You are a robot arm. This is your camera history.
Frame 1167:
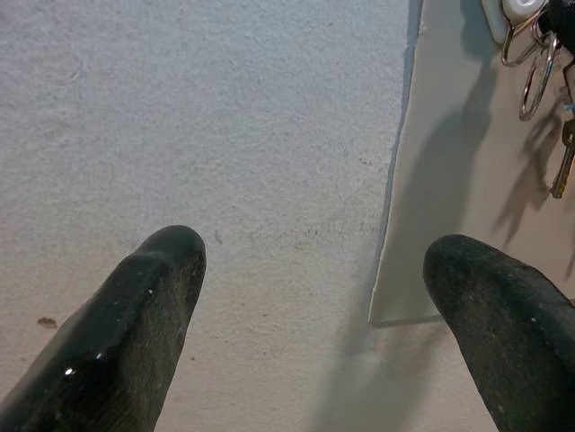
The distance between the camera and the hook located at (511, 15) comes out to 191 mm.
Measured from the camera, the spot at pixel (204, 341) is 220 mm away.
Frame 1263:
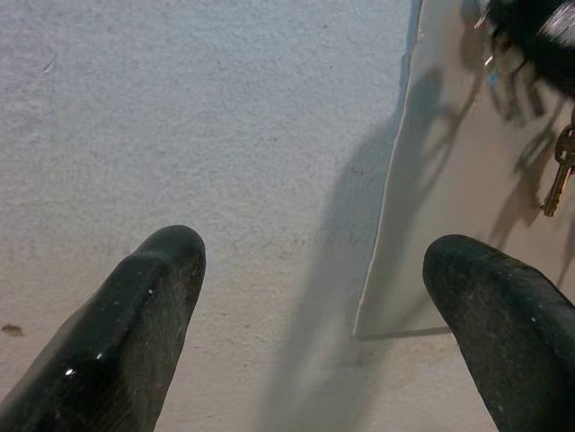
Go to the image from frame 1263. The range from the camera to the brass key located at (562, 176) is 232 mm.
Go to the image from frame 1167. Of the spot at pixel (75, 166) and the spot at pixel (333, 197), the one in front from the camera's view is the spot at pixel (75, 166).
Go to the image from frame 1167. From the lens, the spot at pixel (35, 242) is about 173 mm away.
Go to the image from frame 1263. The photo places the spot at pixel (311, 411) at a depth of 258 mm.
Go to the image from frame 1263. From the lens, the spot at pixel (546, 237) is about 255 mm away.
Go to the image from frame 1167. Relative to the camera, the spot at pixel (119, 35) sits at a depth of 150 mm.
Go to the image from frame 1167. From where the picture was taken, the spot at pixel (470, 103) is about 206 mm away.
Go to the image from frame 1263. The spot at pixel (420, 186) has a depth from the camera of 212 mm.
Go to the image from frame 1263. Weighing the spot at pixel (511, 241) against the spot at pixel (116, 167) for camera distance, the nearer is the spot at pixel (116, 167).
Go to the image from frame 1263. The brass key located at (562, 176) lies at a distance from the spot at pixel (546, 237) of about 46 mm.
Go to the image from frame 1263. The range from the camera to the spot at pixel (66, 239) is 171 mm.
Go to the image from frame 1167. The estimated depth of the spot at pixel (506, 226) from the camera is 248 mm.
